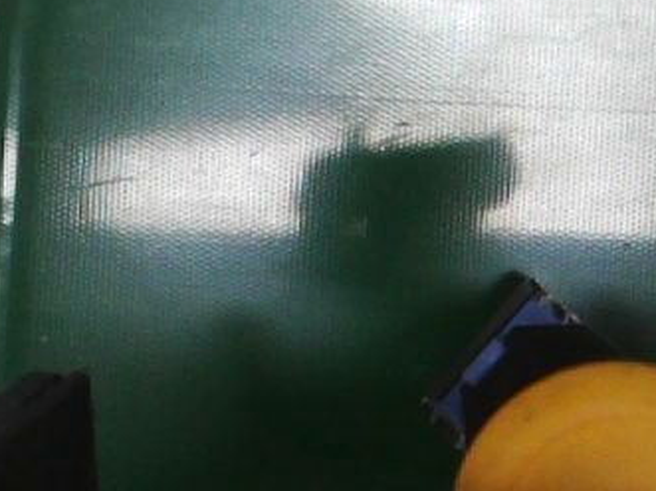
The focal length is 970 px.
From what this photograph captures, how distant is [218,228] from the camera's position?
182mm

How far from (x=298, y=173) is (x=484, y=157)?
35 millimetres

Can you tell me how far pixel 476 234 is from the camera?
0.582ft

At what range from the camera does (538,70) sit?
0.575ft

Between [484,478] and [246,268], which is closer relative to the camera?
[484,478]

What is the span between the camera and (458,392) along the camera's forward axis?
0.548 feet

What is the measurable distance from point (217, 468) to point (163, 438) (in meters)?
0.011

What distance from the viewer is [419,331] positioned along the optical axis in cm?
17.9

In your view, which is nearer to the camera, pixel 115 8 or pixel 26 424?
pixel 26 424

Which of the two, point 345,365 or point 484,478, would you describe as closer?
point 484,478

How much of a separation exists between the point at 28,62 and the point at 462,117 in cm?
8.0

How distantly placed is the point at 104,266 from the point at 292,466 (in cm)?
5.1

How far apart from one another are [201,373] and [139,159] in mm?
41

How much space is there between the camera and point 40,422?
9.7 cm

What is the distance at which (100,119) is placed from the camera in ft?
0.602

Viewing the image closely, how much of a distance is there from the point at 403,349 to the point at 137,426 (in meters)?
0.051

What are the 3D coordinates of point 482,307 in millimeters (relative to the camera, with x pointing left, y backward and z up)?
(-28, -178, -12)

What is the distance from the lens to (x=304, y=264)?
7.12 inches

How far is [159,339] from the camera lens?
0.184 m

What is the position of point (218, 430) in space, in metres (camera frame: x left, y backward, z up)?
(0.020, -0.184, -0.034)

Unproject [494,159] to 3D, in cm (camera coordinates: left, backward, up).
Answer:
(-3.1, -17.7, 1.6)
